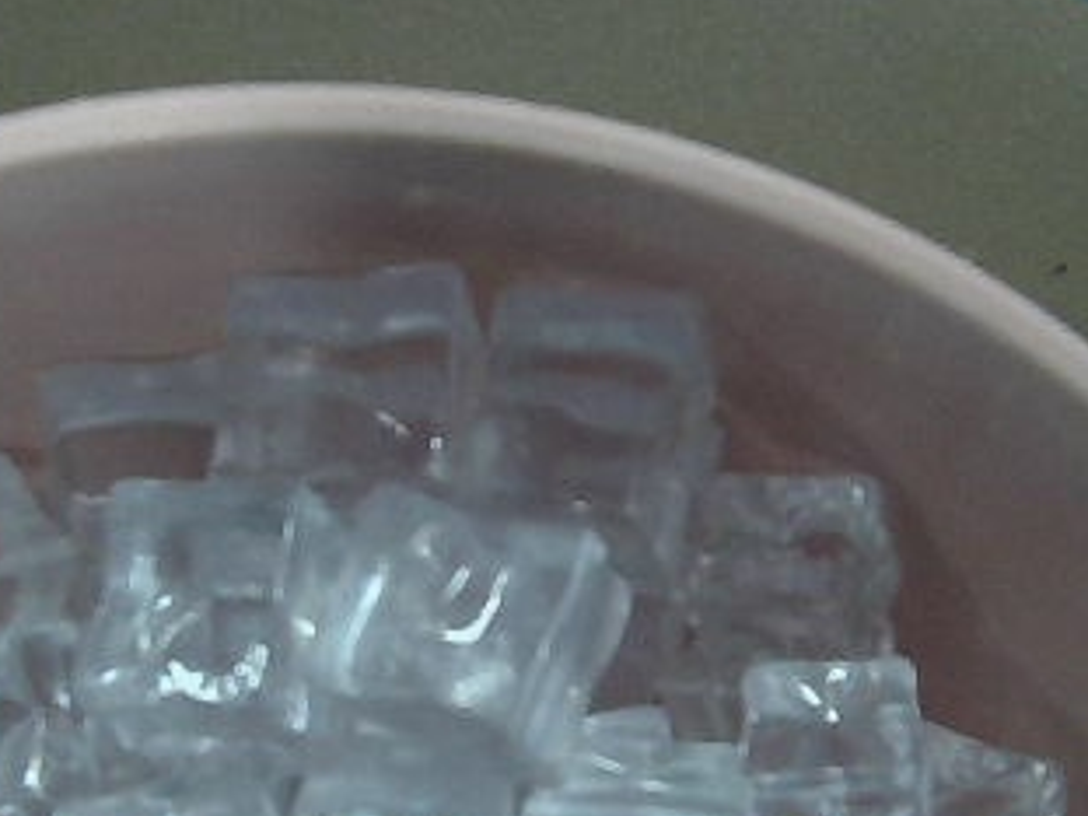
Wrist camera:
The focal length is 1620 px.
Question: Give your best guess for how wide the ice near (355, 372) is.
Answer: Approx. 2.4 cm

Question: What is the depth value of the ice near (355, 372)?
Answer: Approx. 15.6 cm

